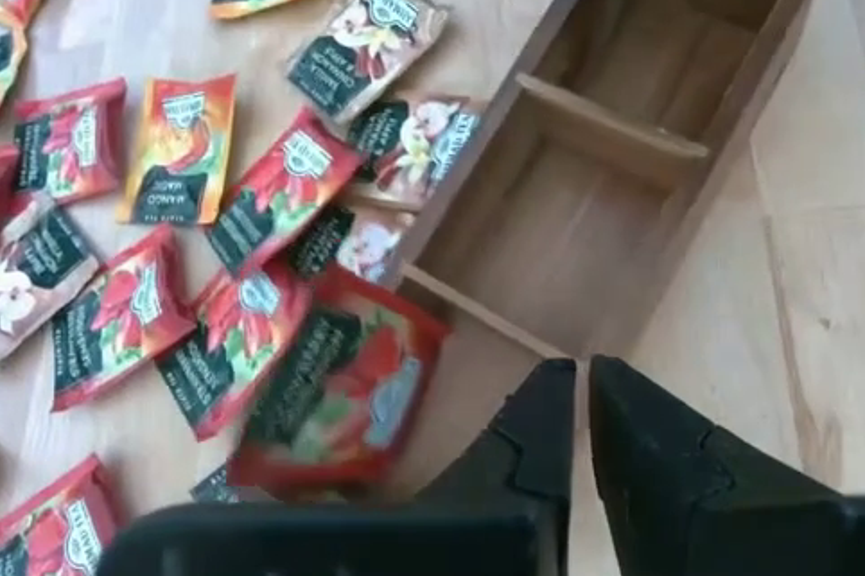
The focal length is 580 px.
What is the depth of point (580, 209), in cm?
22.8
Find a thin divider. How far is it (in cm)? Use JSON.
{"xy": [646, 153], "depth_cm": 20.1}
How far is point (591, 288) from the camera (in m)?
0.219
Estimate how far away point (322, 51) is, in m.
0.276
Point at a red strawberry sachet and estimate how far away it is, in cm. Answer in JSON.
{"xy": [216, 368], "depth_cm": 24.6}
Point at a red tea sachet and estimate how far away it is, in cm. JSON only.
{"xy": [304, 167], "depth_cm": 26.4}
